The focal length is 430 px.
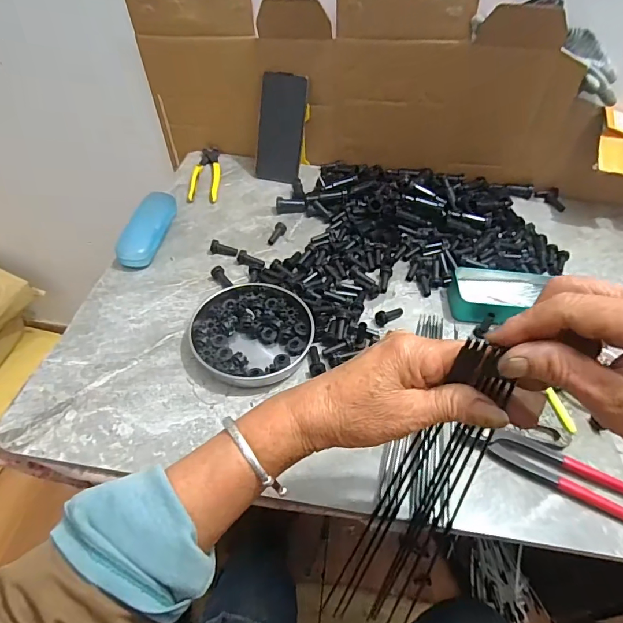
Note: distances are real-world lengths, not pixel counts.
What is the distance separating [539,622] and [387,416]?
111.1 centimetres

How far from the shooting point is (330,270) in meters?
0.60

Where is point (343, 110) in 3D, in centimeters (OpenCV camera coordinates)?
(5.5, -34.6, 74.1)

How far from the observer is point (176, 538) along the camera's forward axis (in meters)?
0.23

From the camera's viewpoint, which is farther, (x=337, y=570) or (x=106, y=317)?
(x=337, y=570)

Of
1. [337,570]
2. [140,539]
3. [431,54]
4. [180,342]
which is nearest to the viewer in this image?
[140,539]

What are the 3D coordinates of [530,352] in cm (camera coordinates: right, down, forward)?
(11.1, 2.1, 21.9)

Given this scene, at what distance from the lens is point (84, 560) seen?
0.23 m

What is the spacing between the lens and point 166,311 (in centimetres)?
54.5

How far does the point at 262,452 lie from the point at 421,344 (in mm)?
114

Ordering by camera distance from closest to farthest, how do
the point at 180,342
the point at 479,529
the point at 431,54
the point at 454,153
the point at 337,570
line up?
the point at 479,529 < the point at 180,342 < the point at 431,54 < the point at 454,153 < the point at 337,570

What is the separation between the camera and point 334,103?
0.73m

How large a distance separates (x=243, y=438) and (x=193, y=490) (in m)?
0.04

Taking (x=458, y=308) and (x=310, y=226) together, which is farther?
(x=310, y=226)

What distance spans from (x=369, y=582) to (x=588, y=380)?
1.02 metres

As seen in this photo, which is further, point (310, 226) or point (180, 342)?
point (310, 226)

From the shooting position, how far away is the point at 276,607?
0.57m

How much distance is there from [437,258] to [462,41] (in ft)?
1.06

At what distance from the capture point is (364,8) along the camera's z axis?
631mm

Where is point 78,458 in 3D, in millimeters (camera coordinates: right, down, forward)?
(-223, 141, 413)

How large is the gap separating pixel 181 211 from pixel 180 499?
535 mm

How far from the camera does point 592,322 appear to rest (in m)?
0.20

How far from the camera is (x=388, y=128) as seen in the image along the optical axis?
2.521 feet
